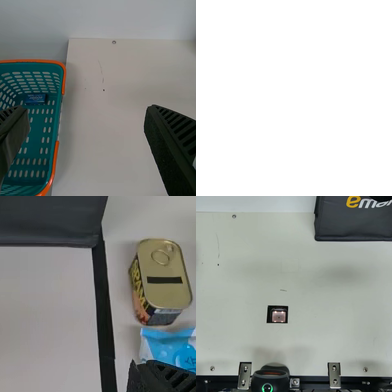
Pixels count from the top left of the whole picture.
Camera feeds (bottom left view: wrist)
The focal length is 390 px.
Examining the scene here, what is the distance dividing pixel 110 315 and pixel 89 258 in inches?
3.56

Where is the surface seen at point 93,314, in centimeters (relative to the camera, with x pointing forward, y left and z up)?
(50.7, 0.7, -2.6)

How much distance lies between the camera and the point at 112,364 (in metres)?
0.475

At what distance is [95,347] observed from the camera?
1.585 ft

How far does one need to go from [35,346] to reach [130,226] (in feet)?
0.771

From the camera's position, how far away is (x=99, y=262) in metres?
0.553

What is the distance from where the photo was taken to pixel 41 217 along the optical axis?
20.28 inches

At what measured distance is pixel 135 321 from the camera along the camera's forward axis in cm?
51.3

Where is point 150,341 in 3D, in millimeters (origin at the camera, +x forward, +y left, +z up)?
(452, -57, -53)

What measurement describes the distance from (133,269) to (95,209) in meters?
0.089

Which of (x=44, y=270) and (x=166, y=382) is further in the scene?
(x=44, y=270)

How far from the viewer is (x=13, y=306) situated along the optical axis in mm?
492

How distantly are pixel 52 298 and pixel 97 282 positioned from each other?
0.065 meters

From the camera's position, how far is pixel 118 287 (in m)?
0.536

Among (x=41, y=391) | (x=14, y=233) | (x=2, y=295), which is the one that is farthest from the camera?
(x=14, y=233)

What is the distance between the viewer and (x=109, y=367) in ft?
1.548

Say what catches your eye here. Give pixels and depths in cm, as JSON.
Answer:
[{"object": "pack", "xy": [185, 349], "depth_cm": 44.4}]
